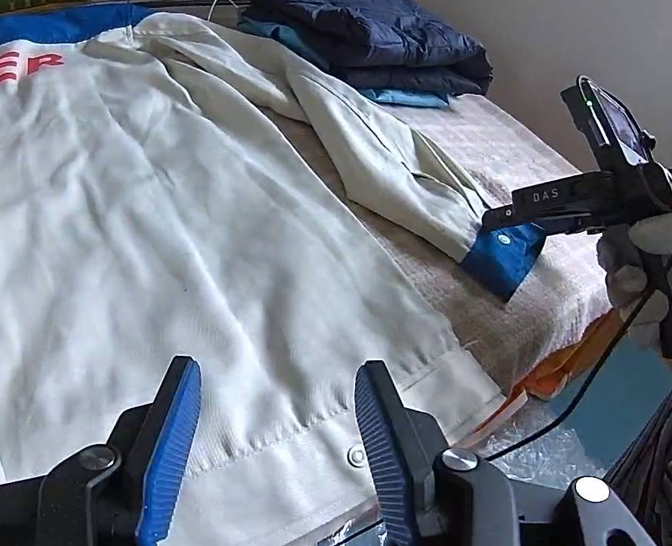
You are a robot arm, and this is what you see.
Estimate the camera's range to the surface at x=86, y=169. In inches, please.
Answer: About 12.0 in.
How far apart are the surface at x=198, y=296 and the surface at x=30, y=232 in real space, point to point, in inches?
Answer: About 4.9 in.
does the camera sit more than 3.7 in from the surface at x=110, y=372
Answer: Yes.
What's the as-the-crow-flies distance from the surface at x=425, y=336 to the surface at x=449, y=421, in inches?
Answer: About 2.2 in.
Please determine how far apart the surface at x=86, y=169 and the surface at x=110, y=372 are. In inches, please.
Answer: About 7.1 in.
